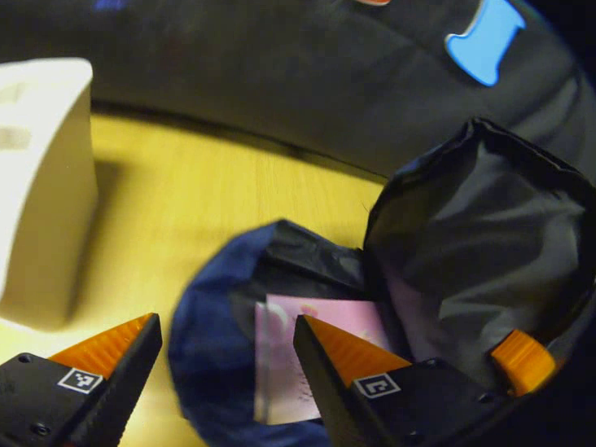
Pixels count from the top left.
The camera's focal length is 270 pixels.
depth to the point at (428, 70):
28.9 centimeters
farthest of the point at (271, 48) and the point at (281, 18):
the point at (271, 48)
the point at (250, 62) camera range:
25.9 centimeters
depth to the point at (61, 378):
4.6 centimeters
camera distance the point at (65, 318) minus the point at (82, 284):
-3.1 centimeters
